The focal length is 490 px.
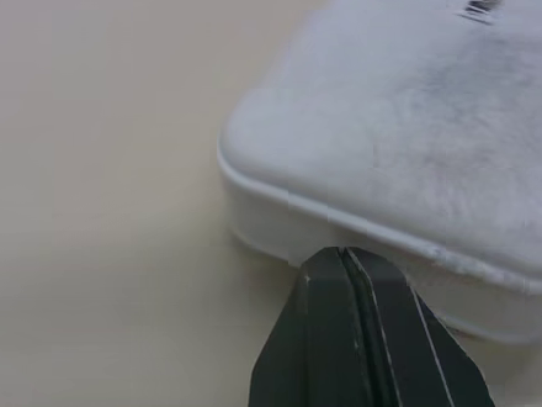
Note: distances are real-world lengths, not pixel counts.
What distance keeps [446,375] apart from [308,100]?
0.07m

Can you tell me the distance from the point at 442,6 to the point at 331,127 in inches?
2.16

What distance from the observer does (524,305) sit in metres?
0.09

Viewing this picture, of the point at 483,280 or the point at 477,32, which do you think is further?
the point at 477,32

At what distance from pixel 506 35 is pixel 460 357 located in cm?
8.9

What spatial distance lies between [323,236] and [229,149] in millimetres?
26

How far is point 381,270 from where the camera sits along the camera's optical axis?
0.08 meters

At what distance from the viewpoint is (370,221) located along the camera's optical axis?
9.0 cm

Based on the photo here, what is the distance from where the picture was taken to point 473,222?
8.5cm

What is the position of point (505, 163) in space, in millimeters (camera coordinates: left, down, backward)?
(-46, -8, -93)

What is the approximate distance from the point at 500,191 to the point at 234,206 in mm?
54

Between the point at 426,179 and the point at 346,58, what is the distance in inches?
1.56

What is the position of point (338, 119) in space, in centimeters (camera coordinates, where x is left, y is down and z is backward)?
(-1.4, -1.8, -10.2)

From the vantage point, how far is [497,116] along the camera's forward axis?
10.1 centimetres

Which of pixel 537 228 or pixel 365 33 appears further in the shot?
pixel 365 33

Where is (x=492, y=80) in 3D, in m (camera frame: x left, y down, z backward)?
(-0.050, -0.028, -0.108)

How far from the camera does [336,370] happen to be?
0.06 m

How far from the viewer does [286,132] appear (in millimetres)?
100

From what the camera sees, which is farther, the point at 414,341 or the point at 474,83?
the point at 474,83

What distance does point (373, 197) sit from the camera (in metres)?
0.09

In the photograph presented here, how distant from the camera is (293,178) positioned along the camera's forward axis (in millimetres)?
94
